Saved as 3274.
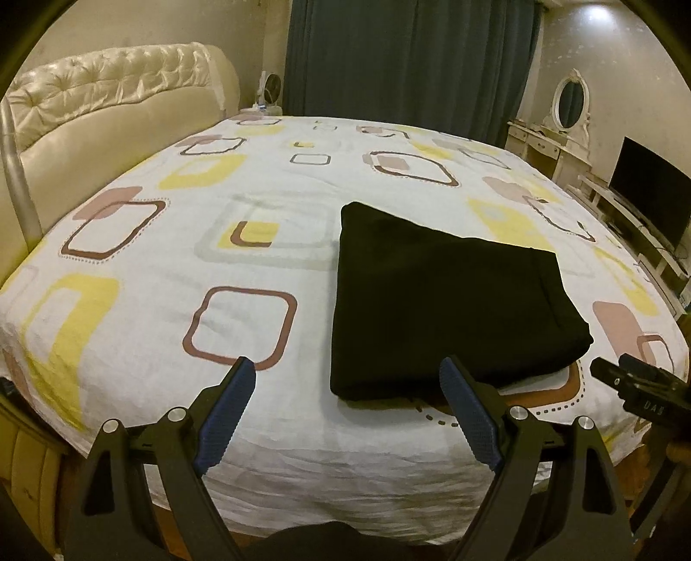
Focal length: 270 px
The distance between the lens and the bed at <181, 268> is 30.4 centimeters.
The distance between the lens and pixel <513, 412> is 6.8 centimeters.
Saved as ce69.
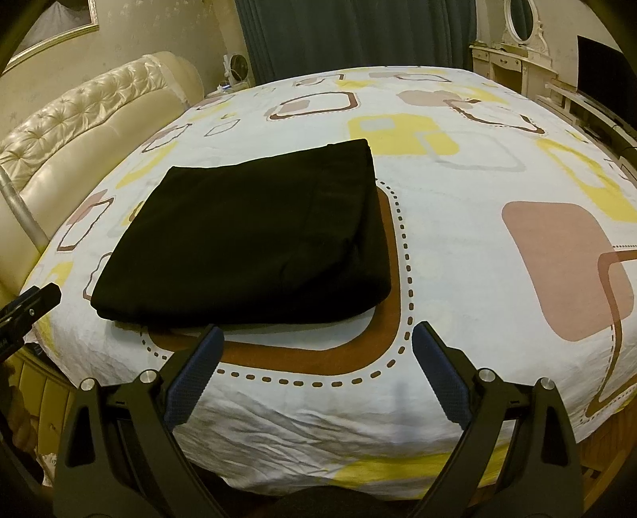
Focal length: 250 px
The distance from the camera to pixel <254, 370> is 15.6 centimeters.
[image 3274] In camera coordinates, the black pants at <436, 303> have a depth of 23.4 centimeters.
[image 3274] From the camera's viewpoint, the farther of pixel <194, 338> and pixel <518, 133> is pixel <518, 133>.
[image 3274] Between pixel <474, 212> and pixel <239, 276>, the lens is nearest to pixel <239, 276>.
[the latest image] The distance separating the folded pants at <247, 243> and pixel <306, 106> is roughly 57.3 centimeters.
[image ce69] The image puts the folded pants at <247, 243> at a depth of 18.1 centimeters.
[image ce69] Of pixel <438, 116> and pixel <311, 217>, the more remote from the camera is pixel <438, 116>.
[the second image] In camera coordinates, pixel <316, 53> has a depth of 207.4 centimeters.
